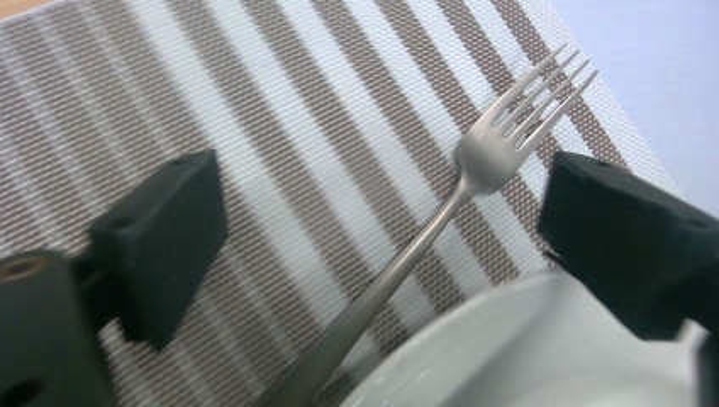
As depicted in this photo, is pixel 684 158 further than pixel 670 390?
Yes

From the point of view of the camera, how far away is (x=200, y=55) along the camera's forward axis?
11.8 centimetres

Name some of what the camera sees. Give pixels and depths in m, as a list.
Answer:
- fork (441, 221): 0.123 m
- striped placemat (280, 144): 0.118 m

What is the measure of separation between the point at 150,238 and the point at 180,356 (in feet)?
0.17

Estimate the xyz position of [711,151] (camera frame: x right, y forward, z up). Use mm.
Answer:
(151, 156, 22)

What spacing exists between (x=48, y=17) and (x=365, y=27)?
99mm

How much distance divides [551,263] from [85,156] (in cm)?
15.3

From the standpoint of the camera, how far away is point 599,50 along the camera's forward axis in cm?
15.4

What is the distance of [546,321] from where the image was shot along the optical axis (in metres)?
0.09

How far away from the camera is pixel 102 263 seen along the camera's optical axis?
60 mm

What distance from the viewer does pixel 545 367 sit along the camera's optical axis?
0.10m

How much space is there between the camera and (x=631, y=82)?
0.15 meters

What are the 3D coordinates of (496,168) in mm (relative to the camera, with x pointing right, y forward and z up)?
(49, 130, 12)

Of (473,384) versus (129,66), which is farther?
(129,66)

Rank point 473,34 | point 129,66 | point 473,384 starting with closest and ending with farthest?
point 473,384, point 129,66, point 473,34

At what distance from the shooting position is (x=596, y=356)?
0.333 ft

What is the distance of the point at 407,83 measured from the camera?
0.13m

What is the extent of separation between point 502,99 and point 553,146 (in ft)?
0.09
